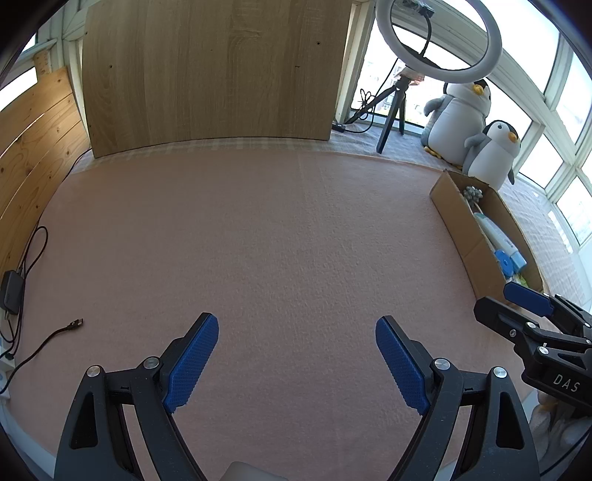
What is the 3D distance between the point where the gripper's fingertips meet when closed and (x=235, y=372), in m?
0.109

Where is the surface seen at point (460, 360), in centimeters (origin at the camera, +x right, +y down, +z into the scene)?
(20.3, 13.5, 20.6)

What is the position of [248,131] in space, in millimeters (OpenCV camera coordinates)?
(-97, -238, 398)

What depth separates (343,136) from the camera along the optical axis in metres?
0.453

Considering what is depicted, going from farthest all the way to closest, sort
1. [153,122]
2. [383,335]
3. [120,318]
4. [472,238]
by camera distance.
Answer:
1. [153,122]
2. [472,238]
3. [120,318]
4. [383,335]

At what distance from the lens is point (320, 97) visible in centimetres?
36.3

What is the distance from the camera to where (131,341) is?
0.583 ft

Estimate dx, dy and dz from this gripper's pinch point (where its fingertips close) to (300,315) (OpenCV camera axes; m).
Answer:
(0.003, 0.029, 0.094)

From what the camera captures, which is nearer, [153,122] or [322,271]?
[322,271]

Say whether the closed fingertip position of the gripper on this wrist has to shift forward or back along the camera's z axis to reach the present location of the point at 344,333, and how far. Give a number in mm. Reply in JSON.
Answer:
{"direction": "forward", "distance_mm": 88}

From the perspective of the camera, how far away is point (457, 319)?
23.9 cm

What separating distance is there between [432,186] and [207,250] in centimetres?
43.1

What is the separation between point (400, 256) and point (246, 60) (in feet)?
1.366

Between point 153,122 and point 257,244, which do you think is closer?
point 257,244

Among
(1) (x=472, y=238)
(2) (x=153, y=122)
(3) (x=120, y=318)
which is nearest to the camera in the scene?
(3) (x=120, y=318)

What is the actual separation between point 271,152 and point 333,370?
0.355m

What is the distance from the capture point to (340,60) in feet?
1.006

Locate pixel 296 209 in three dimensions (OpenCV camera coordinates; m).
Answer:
(-0.001, -0.058, 0.305)

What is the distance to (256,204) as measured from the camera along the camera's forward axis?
0.303 meters

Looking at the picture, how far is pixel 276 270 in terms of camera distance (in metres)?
0.250

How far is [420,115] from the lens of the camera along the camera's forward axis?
52.0 cm

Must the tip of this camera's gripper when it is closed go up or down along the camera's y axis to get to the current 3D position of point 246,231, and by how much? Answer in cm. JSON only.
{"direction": "up", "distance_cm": 6.0}

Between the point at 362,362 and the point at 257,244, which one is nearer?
the point at 362,362

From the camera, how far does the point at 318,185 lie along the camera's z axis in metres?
0.341

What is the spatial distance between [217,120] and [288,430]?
0.489 metres

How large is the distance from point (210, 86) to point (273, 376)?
18.09 inches

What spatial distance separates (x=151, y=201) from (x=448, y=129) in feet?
2.196
